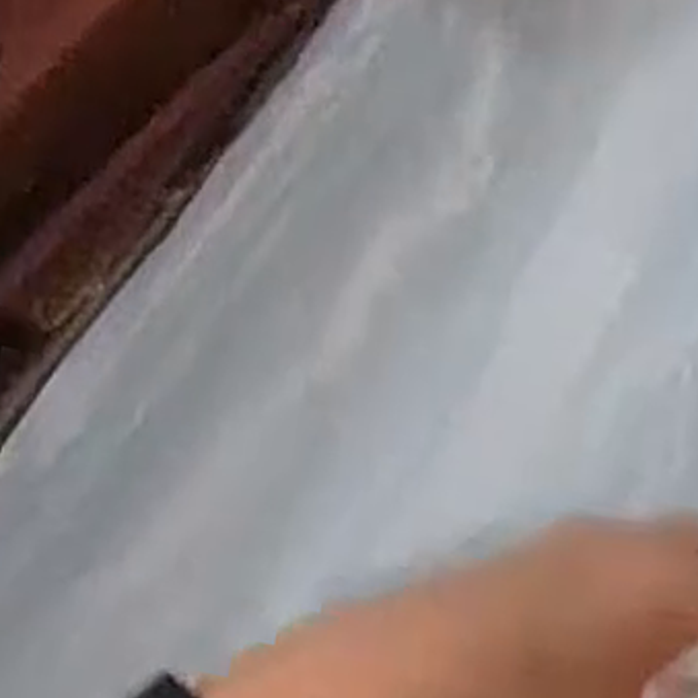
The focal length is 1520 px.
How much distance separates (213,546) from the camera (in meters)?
0.53

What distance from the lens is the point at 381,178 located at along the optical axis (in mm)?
658

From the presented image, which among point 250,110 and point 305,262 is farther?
point 250,110

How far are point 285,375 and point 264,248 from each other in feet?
0.23

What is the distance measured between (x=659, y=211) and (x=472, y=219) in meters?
0.08

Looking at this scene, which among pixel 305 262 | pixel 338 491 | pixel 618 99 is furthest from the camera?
pixel 618 99

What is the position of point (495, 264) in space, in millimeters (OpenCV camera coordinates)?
(59, -34, 618)

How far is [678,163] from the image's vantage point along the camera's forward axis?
25.82 inches

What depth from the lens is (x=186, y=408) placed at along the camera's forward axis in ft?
1.87

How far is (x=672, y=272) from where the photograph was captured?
0.60 metres

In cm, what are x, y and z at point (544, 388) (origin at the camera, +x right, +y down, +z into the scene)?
(7.3, 1.4, 56.8)

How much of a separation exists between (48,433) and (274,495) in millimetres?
89

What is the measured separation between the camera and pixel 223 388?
0.58 m

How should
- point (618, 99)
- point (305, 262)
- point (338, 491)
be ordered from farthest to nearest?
point (618, 99) → point (305, 262) → point (338, 491)

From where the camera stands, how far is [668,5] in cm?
74.1

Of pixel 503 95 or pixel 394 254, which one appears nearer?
pixel 394 254

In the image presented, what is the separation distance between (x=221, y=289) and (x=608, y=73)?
0.732 ft

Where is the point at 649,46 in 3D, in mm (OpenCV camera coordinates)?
(141, -142, 718)

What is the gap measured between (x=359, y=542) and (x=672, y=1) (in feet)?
1.16

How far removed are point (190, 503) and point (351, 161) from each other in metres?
0.20

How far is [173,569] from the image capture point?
1.708 feet

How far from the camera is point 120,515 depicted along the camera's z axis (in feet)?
1.75

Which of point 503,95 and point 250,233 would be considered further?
point 503,95
